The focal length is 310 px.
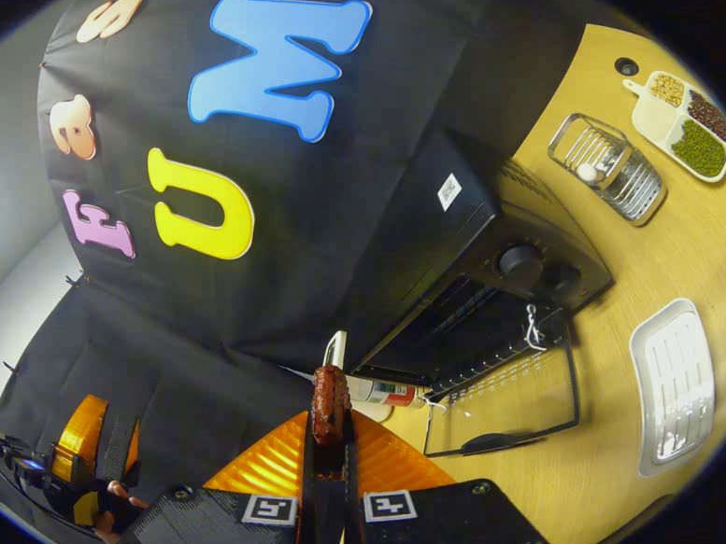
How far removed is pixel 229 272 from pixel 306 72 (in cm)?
56.9

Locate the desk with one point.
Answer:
[658,252]

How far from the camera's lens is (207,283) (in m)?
0.749

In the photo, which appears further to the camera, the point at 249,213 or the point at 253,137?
the point at 249,213

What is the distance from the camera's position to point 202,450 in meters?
0.987

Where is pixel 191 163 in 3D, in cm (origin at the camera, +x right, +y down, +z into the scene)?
(-34.4, -26.2, 50.4)

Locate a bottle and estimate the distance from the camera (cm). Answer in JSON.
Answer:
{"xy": [377, 392], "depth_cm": 50.4}

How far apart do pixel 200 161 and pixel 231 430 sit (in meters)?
1.110

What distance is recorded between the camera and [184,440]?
3.184 feet

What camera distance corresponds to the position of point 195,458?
3.068 feet

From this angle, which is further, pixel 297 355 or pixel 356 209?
pixel 297 355

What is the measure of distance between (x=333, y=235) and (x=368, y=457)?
21.26 inches

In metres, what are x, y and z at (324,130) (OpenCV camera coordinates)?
(-0.055, -0.266, 0.438)

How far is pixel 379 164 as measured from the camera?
0.474m

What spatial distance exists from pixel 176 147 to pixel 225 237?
0.874ft

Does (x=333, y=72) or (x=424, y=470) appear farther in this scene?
(x=333, y=72)

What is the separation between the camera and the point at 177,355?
86.6 centimetres

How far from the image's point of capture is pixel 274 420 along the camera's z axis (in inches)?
36.90

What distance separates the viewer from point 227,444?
0.978m
